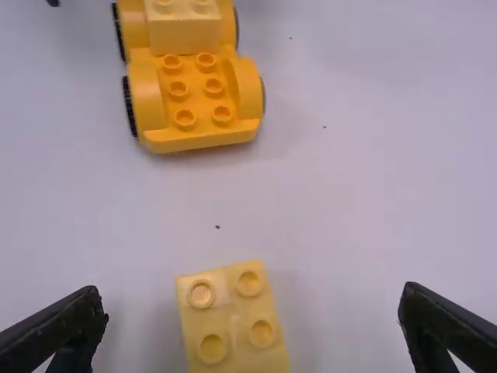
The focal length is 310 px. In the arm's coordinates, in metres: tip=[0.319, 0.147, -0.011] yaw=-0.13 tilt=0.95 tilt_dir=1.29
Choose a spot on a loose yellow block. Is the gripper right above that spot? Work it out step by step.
Loose yellow block: at (234, 318)
Where the gripper would land: (246, 305)
Offset right in the image ≈ -0.005 m
Offset up in the image ≈ -0.004 m
Image right, in the arm's axes = (cos(yaw), sin(yaw)) = (cos(-0.13), sin(-0.13)) = (0.992, -0.130)
Image up, in the arm's axes = (-sin(yaw), cos(yaw)) = (0.130, 0.992)
Move = offset right * image right + offset up * image up = -0.005 * (0.992, -0.130) + (-0.004) * (0.130, 0.992) = (-0.005, -0.003) m
New position = tip + move = (0.319, 0.147) + (-0.005, -0.003) = (0.314, 0.144) m
Distance to move = sqrt((-0.005)^2 + (-0.003)^2) = 0.006 m
Lined up (within 0.02 m)? 0.006 < 0.02, so yes
